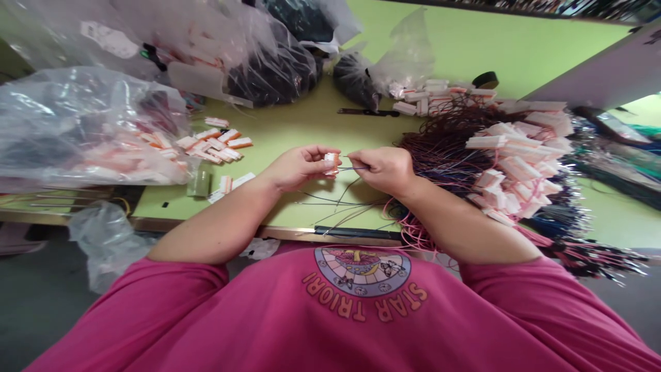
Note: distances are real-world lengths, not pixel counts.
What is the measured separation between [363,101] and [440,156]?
0.241 m

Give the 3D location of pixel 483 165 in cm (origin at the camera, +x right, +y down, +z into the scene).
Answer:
(24.0, -4.5, 25.9)

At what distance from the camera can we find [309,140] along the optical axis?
14.07 inches

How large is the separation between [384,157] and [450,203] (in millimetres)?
132

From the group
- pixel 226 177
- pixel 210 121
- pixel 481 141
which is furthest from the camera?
pixel 210 121

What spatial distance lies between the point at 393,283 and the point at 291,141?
36.6 centimetres

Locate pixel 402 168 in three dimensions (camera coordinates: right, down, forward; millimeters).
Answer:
(86, -32, 204)

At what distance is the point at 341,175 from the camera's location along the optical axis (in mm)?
366

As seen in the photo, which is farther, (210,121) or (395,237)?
(210,121)

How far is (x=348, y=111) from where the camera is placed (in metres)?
0.384

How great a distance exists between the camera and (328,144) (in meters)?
0.360

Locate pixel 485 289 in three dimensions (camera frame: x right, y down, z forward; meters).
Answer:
(0.193, 0.172, 0.206)

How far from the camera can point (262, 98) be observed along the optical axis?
35.1 cm

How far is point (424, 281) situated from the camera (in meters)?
0.192

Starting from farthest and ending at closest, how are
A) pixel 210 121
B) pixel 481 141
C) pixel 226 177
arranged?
pixel 210 121
pixel 226 177
pixel 481 141

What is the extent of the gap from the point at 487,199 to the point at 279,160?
30.0 centimetres

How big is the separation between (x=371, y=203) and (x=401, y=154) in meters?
0.148

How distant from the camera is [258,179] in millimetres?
231

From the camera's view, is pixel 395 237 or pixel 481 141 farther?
pixel 395 237

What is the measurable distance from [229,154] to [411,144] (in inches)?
14.20

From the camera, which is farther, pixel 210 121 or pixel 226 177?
pixel 210 121

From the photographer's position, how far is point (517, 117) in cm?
32.6

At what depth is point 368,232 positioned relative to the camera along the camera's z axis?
0.307m
